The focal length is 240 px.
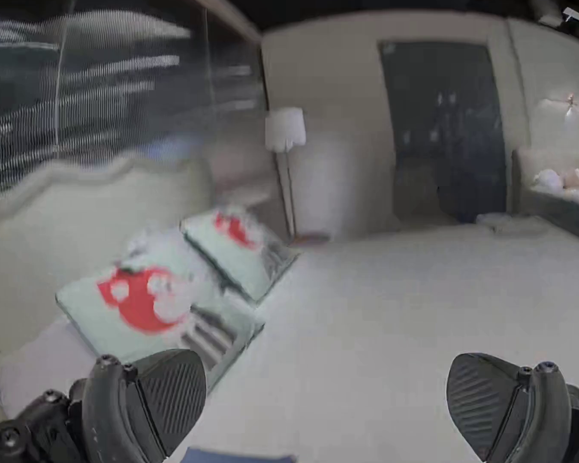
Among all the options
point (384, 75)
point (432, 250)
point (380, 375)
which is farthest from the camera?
point (384, 75)

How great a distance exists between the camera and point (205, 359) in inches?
18.87

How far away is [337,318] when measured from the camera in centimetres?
65.2

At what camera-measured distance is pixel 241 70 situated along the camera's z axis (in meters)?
2.127

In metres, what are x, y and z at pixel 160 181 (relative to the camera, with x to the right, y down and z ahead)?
(-0.627, -0.242, 1.074)

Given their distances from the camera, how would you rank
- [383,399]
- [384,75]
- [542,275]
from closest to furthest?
[383,399] < [542,275] < [384,75]

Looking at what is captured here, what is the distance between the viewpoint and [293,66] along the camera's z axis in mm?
2497

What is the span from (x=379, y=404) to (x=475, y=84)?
329.6cm

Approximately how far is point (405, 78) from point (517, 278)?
2.594 m

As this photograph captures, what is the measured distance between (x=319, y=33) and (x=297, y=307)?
10.009 feet

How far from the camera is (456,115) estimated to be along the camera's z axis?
7.041 feet

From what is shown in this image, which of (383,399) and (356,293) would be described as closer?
(383,399)

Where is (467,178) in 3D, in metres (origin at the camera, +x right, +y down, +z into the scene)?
(2.076, -0.660, 2.313)

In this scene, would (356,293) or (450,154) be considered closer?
(356,293)

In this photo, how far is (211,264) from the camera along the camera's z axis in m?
0.921

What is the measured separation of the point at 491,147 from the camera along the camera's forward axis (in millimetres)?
2108

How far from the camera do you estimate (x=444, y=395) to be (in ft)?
1.027

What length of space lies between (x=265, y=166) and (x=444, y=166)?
6.666 feet

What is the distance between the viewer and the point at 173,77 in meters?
1.217

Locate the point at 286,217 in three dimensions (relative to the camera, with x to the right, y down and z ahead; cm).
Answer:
(-4.0, -17.0, 287.7)

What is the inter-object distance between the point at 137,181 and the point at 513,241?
169.2 cm

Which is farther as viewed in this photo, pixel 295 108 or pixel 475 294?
pixel 295 108

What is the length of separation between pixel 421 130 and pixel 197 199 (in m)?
2.426
